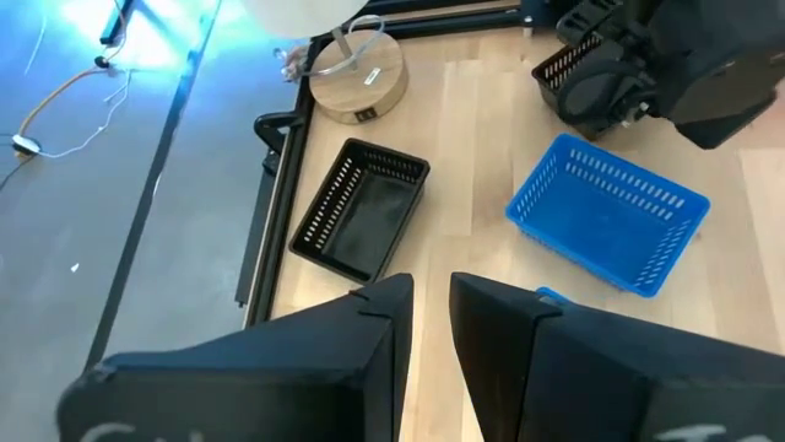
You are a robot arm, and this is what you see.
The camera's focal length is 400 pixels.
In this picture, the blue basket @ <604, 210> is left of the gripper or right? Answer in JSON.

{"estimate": "right"}

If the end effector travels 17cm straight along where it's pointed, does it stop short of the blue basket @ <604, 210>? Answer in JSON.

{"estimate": true}

